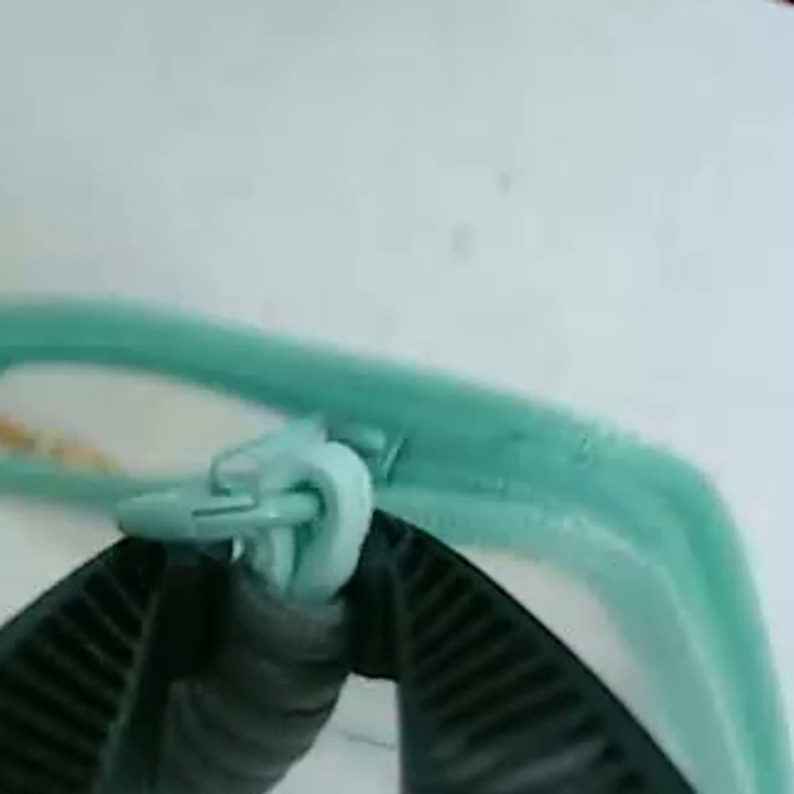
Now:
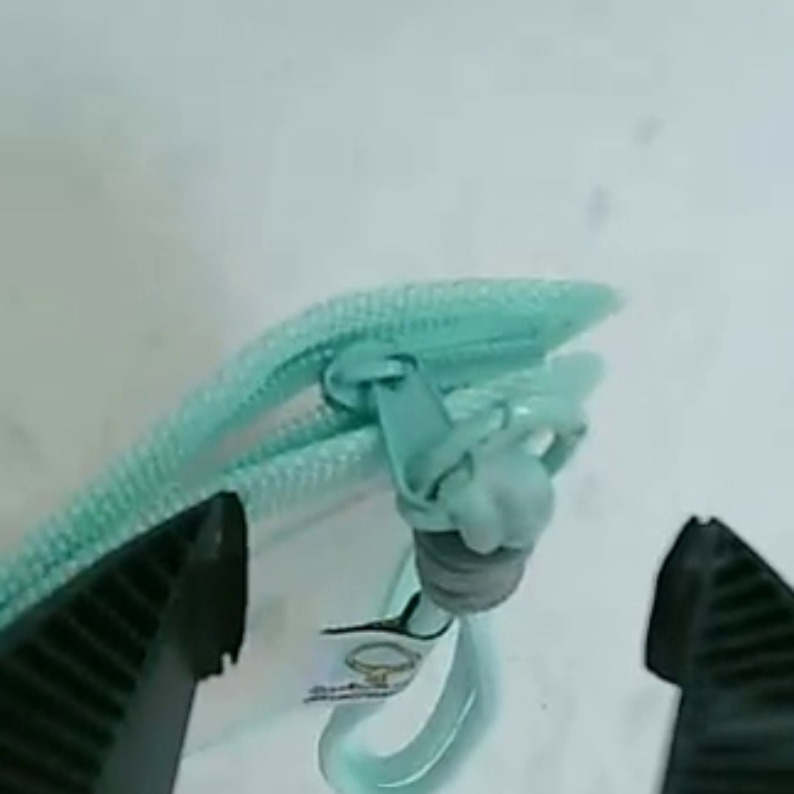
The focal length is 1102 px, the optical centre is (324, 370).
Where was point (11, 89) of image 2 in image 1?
out of view
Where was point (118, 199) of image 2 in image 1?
[18, 215]
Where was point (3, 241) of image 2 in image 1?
out of view
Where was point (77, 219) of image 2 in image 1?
out of view
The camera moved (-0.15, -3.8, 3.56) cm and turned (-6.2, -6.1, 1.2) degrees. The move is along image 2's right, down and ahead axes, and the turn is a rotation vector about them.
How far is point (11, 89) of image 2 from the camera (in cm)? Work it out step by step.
Same point in image 1: out of view, so can't triangulate
Depth by eye: about 33.5 cm
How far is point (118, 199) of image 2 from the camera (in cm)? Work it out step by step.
Same point in image 1: (18, 215)
Lens distortion: small
Corrected for the turn = (18, 215) rotated by (6.2, 6.1, -1.2) degrees = (132, 101)
Disparity in y = 101 - 199 = -98 px
Pixels from centre = 101 - 370 = -269 px
Depth = (focal length * move down - pixels from centre * move ahead) / disparity = (1102 * (-3.8) - (-269) * 3.56) / (-98) = (-4187.6 - (-957.64)) / (-98) = -3229.96 / (-98) = 33.0 cm
